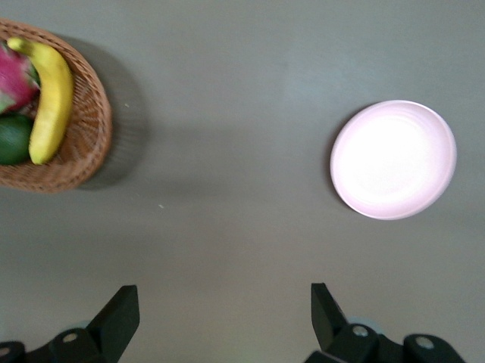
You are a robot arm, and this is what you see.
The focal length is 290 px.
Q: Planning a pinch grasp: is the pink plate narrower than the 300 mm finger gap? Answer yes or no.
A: Yes.
